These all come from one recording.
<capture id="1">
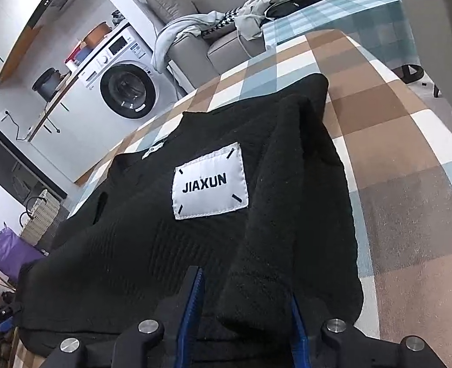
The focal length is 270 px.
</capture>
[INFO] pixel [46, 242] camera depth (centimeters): 141.6
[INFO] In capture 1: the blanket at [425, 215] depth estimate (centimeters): 12.6
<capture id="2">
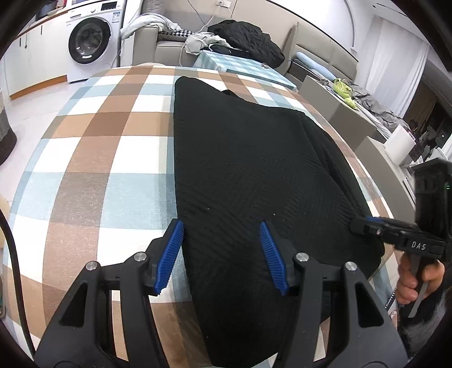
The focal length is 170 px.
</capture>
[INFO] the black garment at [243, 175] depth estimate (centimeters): 19.4
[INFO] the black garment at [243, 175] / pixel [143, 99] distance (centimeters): 25.8
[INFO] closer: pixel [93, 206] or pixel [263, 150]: pixel [93, 206]
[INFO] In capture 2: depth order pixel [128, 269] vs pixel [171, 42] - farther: pixel [171, 42]
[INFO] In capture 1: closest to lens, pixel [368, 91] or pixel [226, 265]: pixel [226, 265]
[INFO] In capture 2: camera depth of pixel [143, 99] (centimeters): 29.7
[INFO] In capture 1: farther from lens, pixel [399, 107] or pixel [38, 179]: pixel [38, 179]
